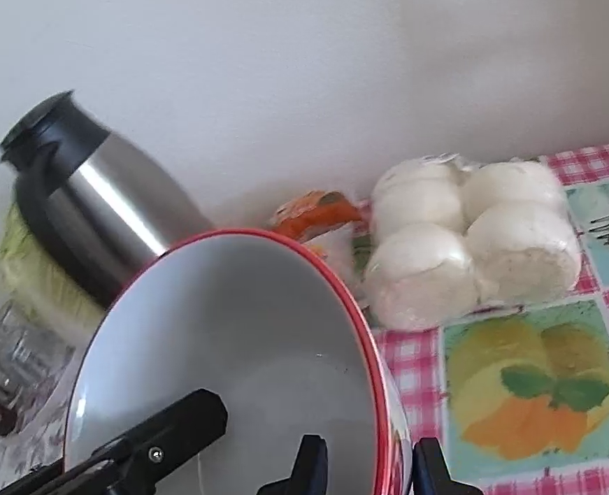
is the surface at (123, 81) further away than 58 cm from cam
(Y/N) N.
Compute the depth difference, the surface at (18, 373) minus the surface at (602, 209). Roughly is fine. About 18 cm.
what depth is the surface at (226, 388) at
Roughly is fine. About 15 cm.
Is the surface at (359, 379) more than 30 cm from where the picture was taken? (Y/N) N.
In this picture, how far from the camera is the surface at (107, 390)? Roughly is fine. About 13 cm.
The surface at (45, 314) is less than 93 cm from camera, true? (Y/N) Y.
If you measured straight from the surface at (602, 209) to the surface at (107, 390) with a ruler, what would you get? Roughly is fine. About 37 cm.
